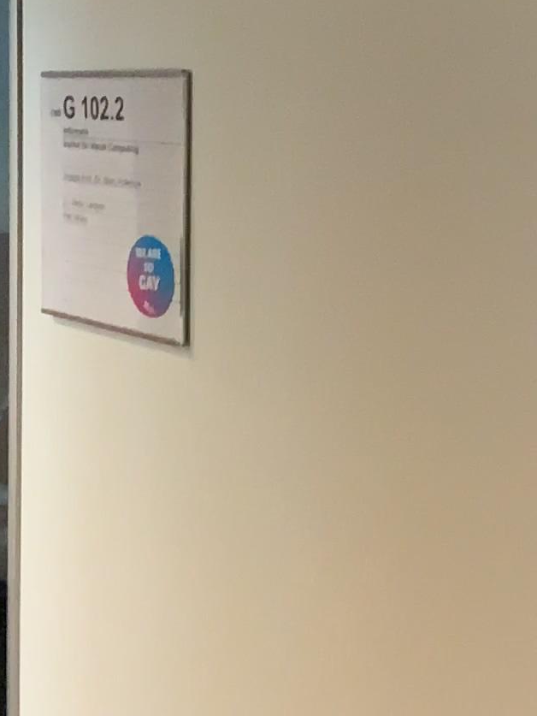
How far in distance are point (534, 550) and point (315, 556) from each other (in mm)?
200

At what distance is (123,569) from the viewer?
116 centimetres

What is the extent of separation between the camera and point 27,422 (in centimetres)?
126

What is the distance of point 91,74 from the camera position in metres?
1.11

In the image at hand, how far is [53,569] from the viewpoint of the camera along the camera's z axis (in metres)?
1.24

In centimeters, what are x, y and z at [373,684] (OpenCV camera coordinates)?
(7, 21, 93)

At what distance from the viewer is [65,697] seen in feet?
4.11

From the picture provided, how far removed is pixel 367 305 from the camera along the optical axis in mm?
891

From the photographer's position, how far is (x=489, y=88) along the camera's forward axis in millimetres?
786

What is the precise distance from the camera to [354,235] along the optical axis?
89 centimetres

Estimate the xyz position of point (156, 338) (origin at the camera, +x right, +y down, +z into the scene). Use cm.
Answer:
(-9, -2, 108)

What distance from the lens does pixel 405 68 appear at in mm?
838

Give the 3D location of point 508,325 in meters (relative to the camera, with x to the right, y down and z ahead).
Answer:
(0.14, -0.02, 0.80)
